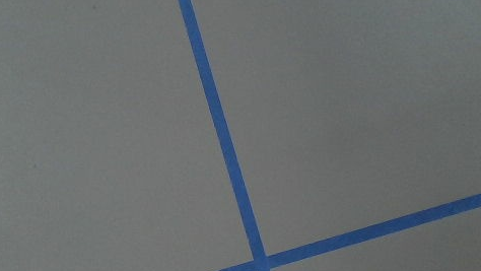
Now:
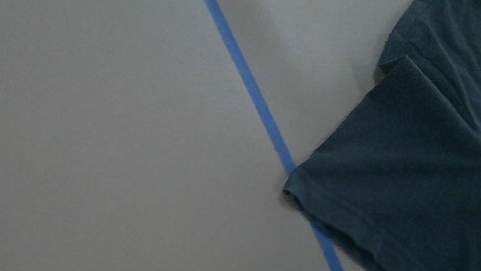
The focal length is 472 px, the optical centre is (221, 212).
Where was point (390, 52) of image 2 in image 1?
out of view
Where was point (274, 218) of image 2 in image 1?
out of view
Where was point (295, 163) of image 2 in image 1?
out of view
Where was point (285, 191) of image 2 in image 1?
out of view
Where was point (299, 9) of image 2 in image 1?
out of view
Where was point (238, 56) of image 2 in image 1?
out of view
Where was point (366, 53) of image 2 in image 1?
out of view
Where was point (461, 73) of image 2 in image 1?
out of view
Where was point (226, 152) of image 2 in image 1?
out of view
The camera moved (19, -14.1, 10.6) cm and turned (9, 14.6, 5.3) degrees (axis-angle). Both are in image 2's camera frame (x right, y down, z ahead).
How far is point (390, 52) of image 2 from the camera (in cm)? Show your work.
In image 1: out of view, so can't triangulate
Depth by eye ~ 42.8 cm
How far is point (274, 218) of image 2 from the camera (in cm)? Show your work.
In image 1: out of view, so can't triangulate
Depth by eye ~ 36.8 cm
